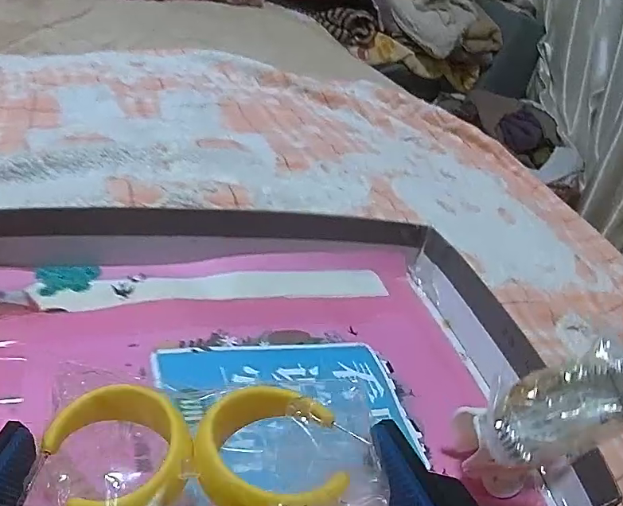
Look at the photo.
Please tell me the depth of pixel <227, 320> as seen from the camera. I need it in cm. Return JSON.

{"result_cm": 25.9}

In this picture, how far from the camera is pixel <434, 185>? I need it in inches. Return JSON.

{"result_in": 20.7}

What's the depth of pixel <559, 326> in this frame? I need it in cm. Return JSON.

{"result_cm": 37.1}

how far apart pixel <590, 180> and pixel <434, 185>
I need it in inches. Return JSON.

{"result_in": 55.8}

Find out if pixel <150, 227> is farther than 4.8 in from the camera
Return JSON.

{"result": true}

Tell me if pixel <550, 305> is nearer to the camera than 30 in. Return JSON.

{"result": true}

